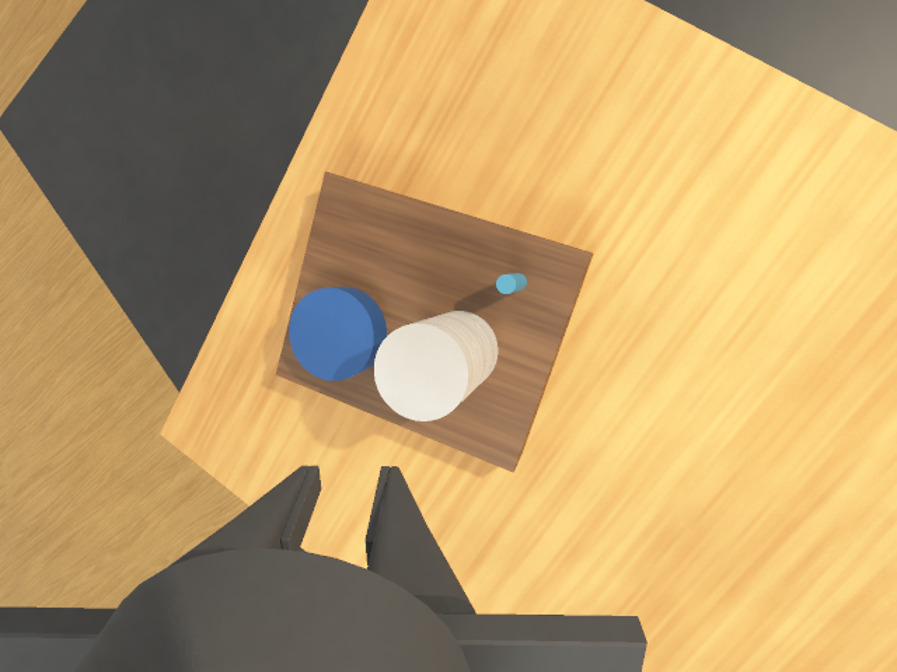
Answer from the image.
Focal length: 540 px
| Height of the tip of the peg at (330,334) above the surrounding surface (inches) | 0.6 |
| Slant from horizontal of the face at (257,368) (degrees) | 0 |
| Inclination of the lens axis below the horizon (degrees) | 72 |
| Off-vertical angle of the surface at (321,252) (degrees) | 90 |
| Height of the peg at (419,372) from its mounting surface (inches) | 2.1 |
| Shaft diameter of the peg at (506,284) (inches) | 0.3 |
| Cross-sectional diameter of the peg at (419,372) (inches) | 1.3 |
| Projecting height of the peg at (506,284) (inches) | 1.1 |
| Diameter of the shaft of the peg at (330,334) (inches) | 1.6 |
